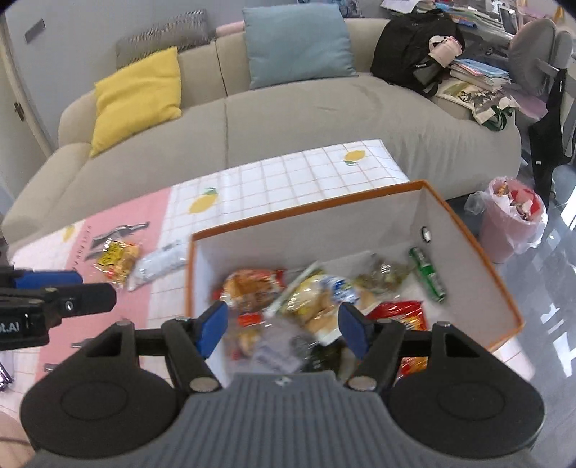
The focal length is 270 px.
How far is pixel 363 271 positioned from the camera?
354 mm

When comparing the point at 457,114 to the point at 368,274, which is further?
the point at 457,114

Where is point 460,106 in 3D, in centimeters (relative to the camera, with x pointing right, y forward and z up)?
(58.3, 66.3, 45.1)

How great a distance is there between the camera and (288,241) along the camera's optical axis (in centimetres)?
32.3

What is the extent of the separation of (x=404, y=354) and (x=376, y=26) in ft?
4.666

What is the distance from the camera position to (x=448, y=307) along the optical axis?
0.950ft

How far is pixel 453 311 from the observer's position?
0.919ft

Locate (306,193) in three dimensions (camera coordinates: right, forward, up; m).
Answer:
(0.041, 0.487, 0.089)

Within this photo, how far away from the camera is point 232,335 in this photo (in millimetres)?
291

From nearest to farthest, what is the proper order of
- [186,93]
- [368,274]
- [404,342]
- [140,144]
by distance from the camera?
1. [404,342]
2. [368,274]
3. [140,144]
4. [186,93]

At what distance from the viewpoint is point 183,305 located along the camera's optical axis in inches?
14.52

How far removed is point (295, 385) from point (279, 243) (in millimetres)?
270

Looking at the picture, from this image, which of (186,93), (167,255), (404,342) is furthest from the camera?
(186,93)

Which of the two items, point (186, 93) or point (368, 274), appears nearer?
point (368, 274)

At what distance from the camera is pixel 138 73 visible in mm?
848

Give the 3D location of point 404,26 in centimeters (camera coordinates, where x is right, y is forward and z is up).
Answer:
(46.6, 71.2, 83.9)

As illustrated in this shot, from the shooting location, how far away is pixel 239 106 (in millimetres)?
870

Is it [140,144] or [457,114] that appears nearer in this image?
[457,114]

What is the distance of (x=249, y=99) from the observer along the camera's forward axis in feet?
2.929

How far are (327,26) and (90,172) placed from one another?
110.7cm

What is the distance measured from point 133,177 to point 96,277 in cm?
34.9

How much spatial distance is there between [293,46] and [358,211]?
3.087ft

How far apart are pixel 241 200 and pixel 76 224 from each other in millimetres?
507
